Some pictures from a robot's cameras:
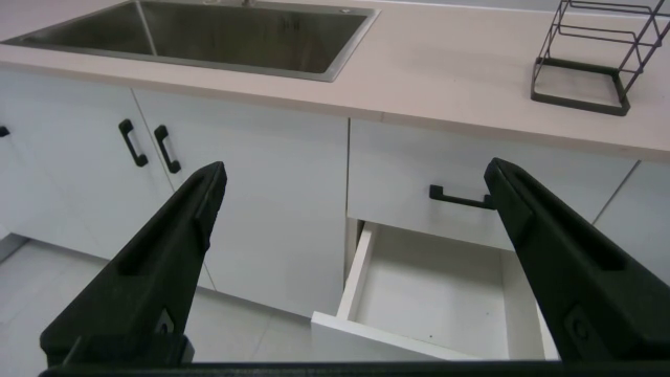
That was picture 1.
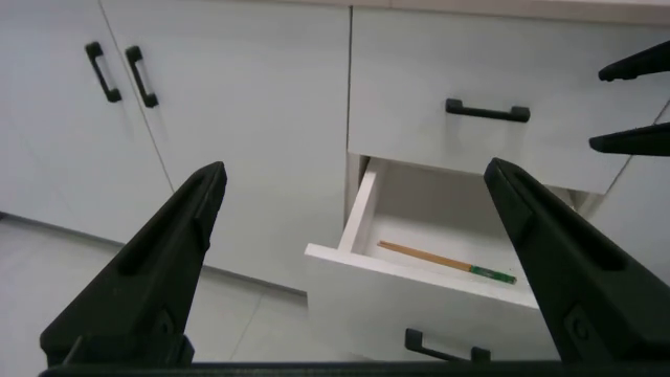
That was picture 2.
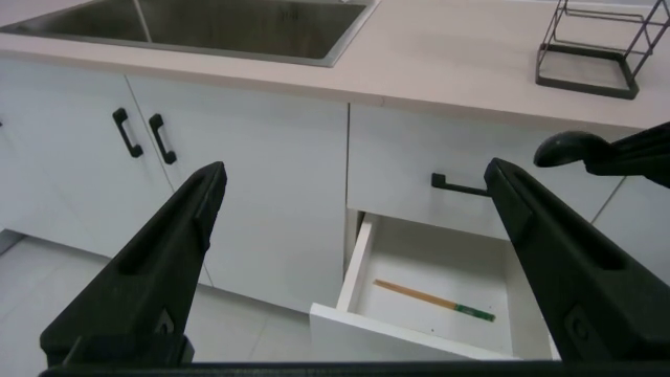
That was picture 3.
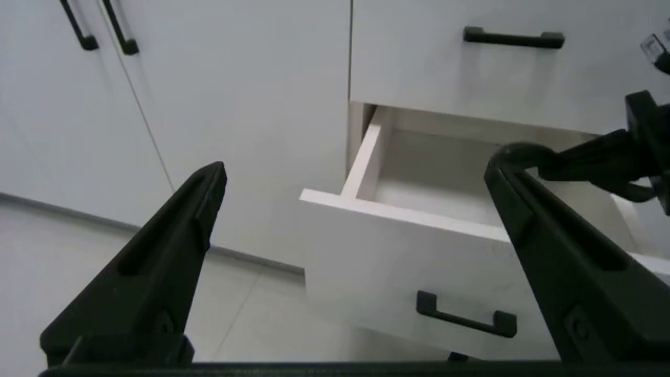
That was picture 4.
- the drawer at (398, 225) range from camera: 32.9 centimetres
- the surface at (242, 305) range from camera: 80.4 centimetres
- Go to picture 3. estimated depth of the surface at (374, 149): 53.1 centimetres
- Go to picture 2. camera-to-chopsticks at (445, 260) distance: 60.9 centimetres
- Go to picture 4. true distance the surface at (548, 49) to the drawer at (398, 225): 27.3 centimetres
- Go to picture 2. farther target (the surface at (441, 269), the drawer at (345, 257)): The surface at (441, 269)
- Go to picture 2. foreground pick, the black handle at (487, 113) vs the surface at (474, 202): The black handle at (487, 113)
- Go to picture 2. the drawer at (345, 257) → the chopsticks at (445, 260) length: 27.6 centimetres
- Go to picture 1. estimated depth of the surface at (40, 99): 67.7 centimetres
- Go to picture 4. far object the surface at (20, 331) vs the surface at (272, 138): The surface at (20, 331)
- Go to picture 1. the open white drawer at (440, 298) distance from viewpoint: 71.4 centimetres
